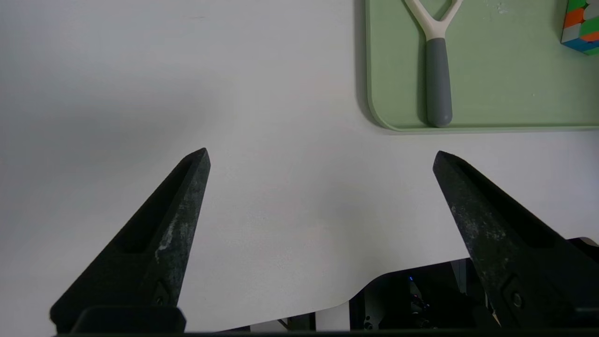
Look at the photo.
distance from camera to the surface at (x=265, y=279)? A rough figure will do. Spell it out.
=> Twenty-seven centimetres
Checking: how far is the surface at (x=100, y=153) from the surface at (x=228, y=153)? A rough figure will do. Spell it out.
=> Nine centimetres
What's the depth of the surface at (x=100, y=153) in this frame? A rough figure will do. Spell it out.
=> Twenty-two centimetres
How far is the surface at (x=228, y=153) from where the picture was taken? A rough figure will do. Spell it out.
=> Twenty-five centimetres
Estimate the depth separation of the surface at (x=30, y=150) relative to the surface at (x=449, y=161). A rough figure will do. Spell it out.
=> Nine centimetres
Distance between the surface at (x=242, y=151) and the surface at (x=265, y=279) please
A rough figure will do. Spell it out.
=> Eleven centimetres
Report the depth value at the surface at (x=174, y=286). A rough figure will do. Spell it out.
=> Eight centimetres
